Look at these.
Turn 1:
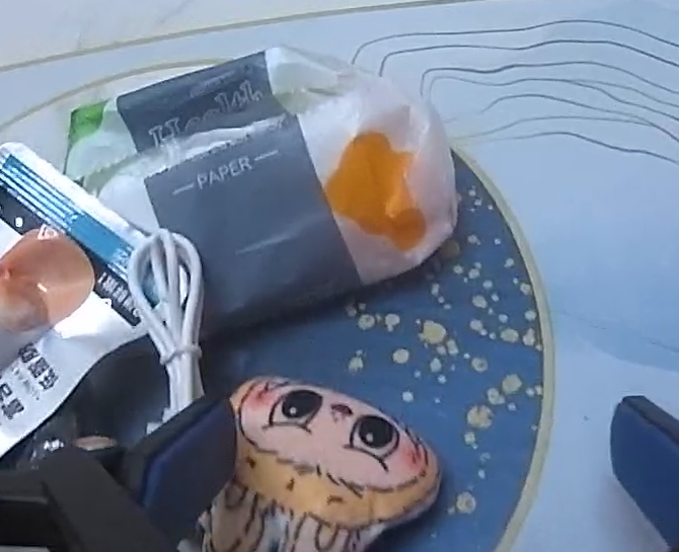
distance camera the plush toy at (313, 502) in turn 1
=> 15.8 cm.
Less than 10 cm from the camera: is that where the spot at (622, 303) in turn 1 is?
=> No.
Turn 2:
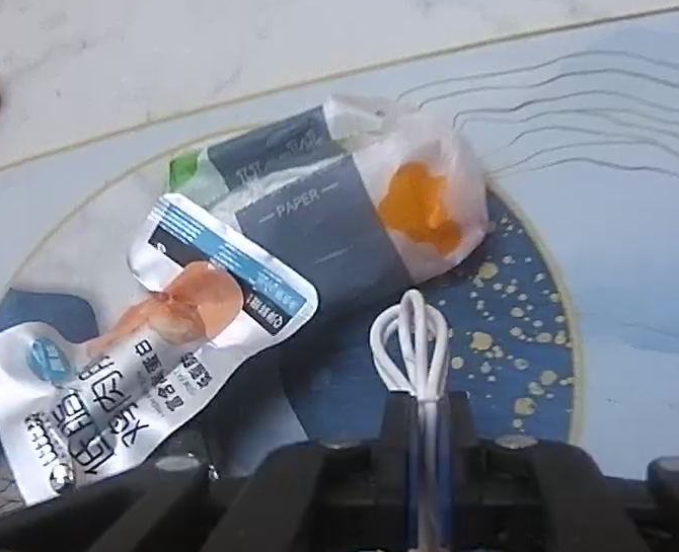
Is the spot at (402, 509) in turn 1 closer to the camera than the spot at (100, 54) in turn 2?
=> Yes.
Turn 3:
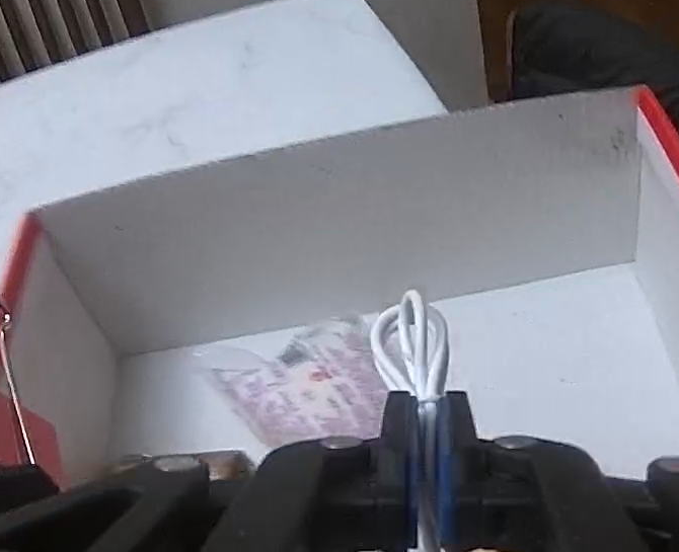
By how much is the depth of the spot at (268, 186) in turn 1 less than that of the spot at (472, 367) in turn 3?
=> 14.9 cm.
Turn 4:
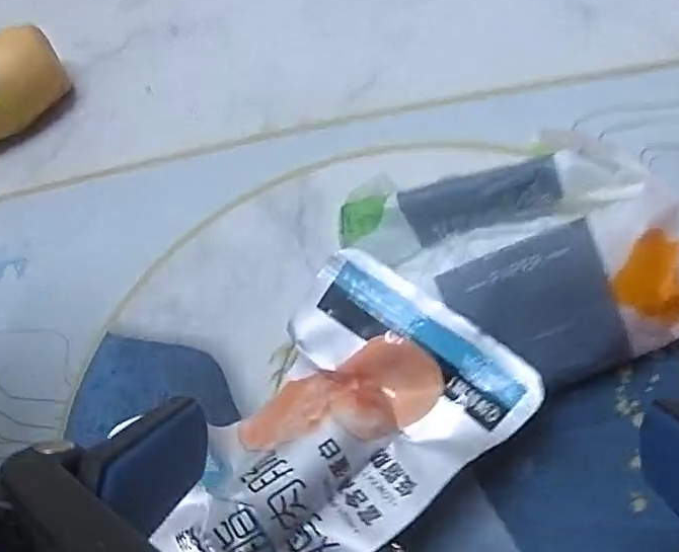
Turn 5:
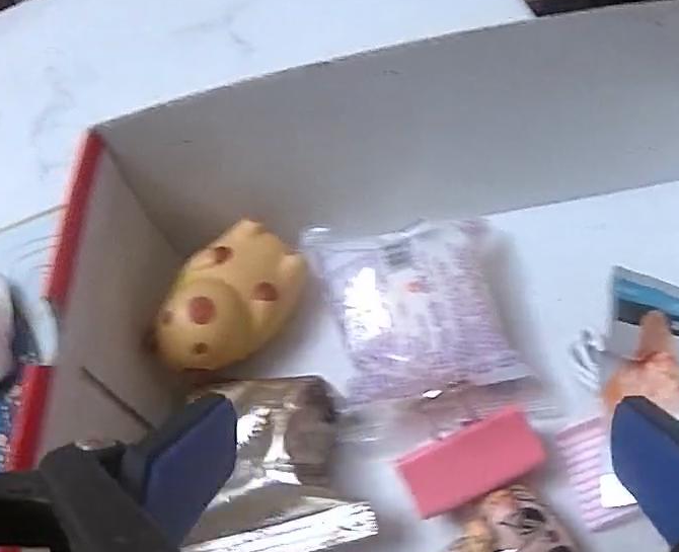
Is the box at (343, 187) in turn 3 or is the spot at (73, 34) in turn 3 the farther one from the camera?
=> The spot at (73, 34) in turn 3.
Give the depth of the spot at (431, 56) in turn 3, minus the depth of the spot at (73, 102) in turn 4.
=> 110.3 cm.
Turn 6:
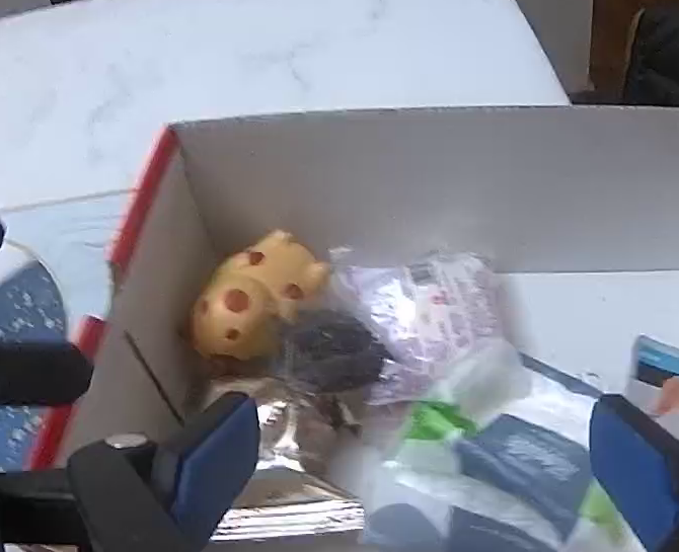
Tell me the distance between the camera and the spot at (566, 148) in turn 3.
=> 31.0 cm.
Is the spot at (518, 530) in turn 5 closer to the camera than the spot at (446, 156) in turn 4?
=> Yes.
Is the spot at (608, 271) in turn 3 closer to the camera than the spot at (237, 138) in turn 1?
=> No.
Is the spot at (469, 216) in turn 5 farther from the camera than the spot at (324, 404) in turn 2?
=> Yes.
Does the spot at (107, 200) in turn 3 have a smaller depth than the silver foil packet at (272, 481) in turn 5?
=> No.
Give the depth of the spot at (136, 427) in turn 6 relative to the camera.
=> 30.8 cm.
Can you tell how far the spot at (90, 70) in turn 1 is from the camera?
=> 29.9 cm.
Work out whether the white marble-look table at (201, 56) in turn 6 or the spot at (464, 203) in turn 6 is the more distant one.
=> The white marble-look table at (201, 56) in turn 6.
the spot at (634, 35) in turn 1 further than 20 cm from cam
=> Yes.
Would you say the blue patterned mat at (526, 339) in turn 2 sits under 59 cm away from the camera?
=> Yes.
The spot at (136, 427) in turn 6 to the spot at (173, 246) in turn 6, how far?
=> 9.2 cm.
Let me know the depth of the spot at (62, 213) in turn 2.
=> 34.4 cm.
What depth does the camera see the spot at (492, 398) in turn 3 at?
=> 33.0 cm.
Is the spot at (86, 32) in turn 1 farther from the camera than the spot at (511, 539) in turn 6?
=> Yes.
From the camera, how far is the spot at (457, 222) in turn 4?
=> 20.5 cm.
